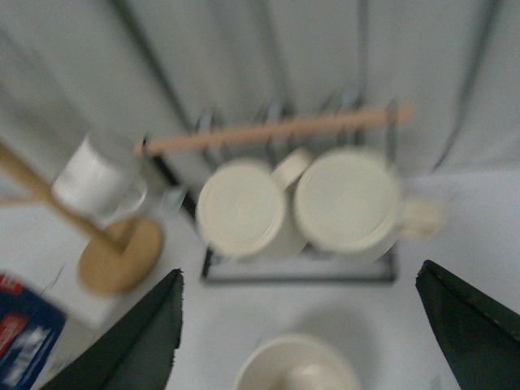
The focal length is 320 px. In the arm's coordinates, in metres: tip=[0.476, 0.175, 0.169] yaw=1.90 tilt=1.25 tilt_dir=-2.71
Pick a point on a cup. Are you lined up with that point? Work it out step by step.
Cup: at (244, 207)
Where the gripper would land if lowered straight down: (335, 381)
Offset right in the picture ≈ -0.043 m
Offset up in the picture ≈ 0.098 m
Picture right, in the arm's axes = (cos(yaw), sin(yaw)) = (cos(1.90), sin(1.90)) = (-0.323, 0.946)
Picture up, in the arm's axes = (-sin(yaw), cos(yaw)) = (-0.946, -0.323)
Move = offset right × picture right + offset up × picture up = -0.043 × (-0.323, 0.946) + 0.098 × (-0.946, -0.323) = (-0.079, -0.072) m
New position = tip + move = (0.476, 0.175) + (-0.079, -0.072) = (0.397, 0.103) m
Distance to move = √((-0.079)² + (-0.072)²) = 0.107 m
Lined up (within 0.02 m)? 0.107 ≥ 0.02, so no
